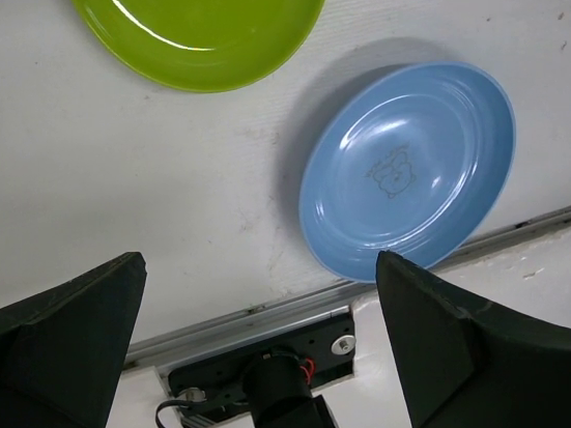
Which is nearer to the camera, would you say: point (567,312) or the metal rail at pixel (250,324)? Reply in plain English.
Measured from the camera, the closer of point (567,312) and the metal rail at pixel (250,324) is the metal rail at pixel (250,324).
Which is nearer to the camera, would you say: point (364,4) or point (27,340)? Reply in plain English.
Measured from the camera, the closer of point (364,4) and point (27,340) is point (27,340).
Which is nearer to the camera, would you say: point (364,152) or point (543,341)? Reply in plain English.
Measured from the camera, the closer of point (364,152) and point (543,341) is point (543,341).
